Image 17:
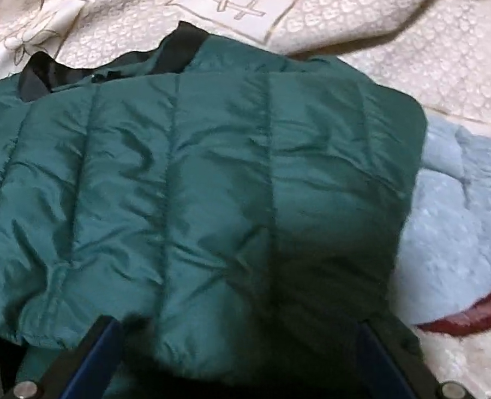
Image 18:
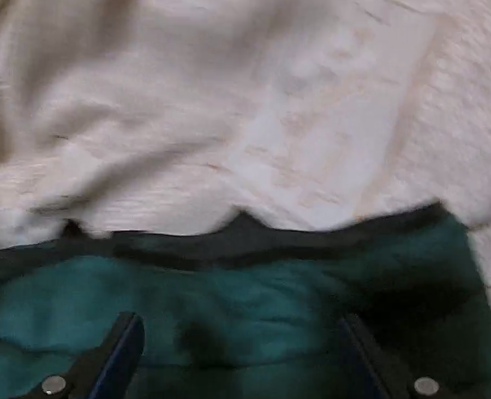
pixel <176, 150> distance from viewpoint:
25 cm
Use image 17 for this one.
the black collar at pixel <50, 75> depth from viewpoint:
25 cm
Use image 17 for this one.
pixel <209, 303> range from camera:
13 cm
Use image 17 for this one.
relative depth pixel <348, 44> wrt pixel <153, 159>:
9 cm
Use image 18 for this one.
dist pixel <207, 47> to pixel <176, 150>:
9 cm
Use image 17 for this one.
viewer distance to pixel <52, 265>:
13 cm
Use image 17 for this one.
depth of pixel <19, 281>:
13 cm
